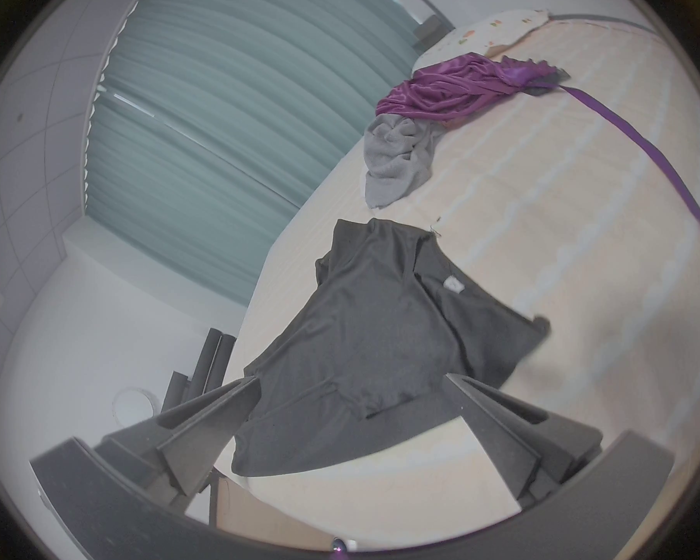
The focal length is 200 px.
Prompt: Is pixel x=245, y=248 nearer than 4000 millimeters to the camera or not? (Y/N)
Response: Y

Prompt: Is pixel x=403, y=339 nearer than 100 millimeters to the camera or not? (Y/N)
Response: N

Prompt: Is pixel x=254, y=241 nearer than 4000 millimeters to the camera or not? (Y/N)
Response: Y

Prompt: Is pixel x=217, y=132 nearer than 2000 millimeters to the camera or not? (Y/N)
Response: Y

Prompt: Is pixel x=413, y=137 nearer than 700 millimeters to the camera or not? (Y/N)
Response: Y

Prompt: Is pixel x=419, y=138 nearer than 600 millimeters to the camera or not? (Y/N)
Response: Y

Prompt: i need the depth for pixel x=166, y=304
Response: Around 1759 millimeters

